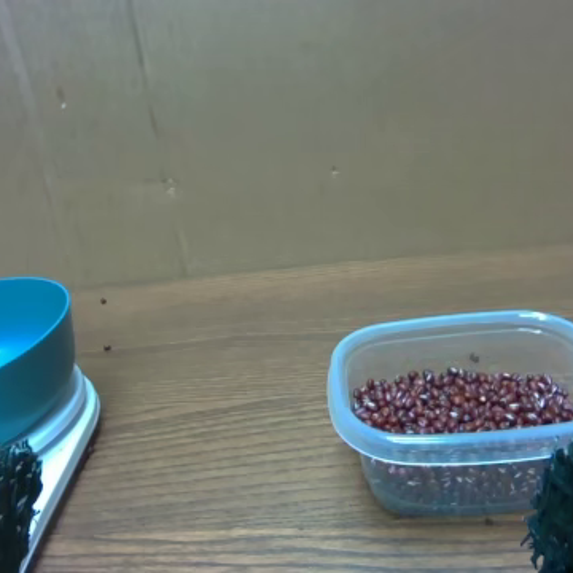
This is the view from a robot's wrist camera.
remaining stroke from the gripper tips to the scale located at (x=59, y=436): 0.21 meters.
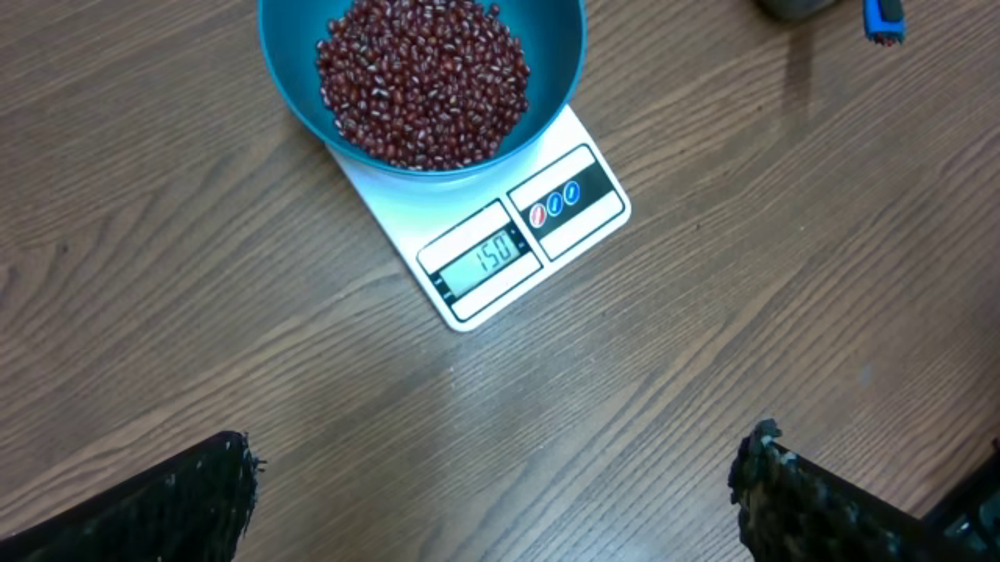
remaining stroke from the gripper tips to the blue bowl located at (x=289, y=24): 0.23 meters.
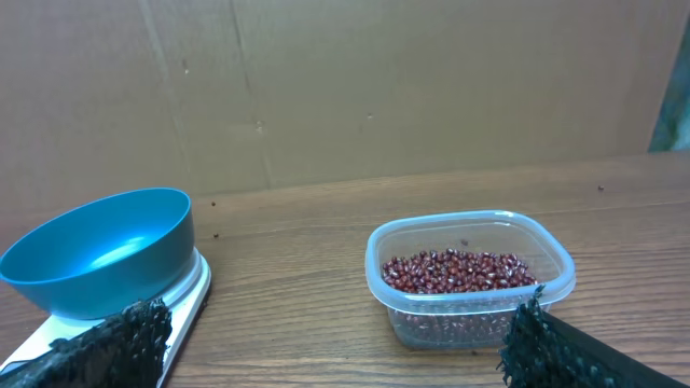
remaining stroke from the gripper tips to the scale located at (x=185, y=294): 0.21 meters.
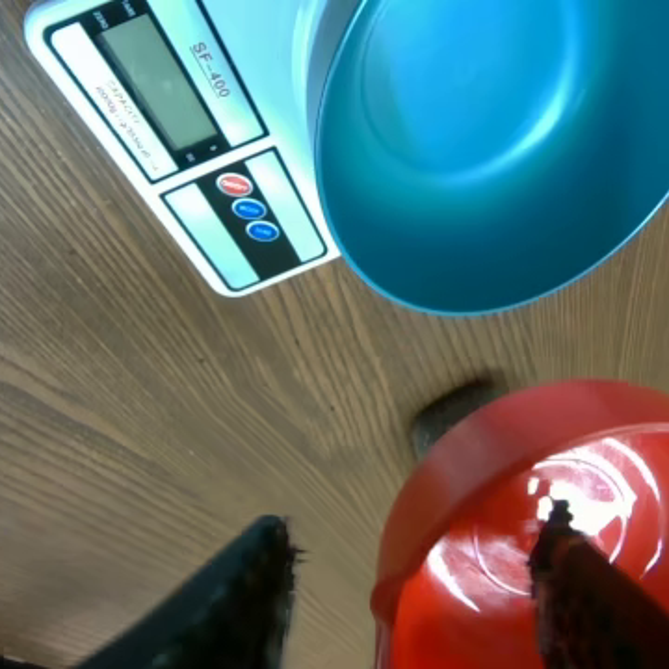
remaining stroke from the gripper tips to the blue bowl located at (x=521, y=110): 0.23 meters.
